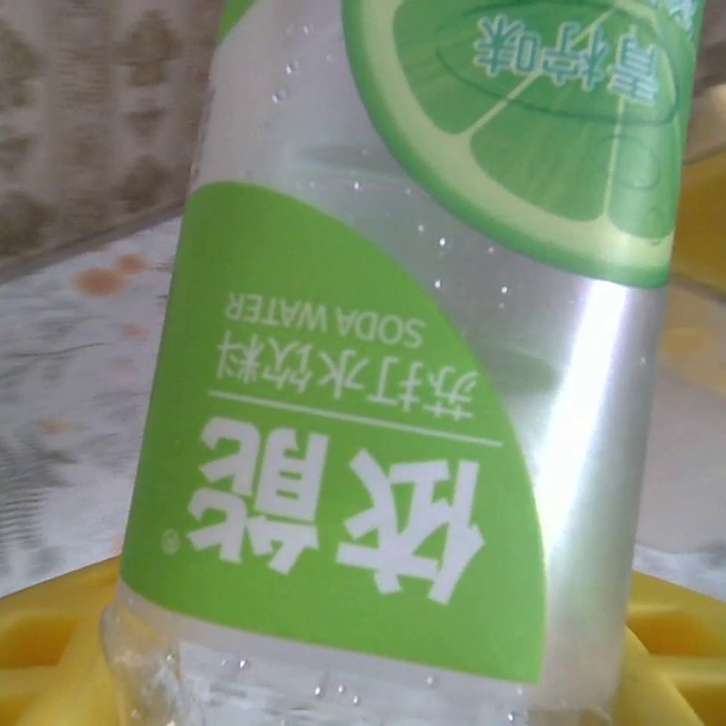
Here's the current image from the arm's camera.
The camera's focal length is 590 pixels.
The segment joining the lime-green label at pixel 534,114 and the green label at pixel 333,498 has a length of 4.3 centimetres.
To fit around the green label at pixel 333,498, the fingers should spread 3.8 centimetres.
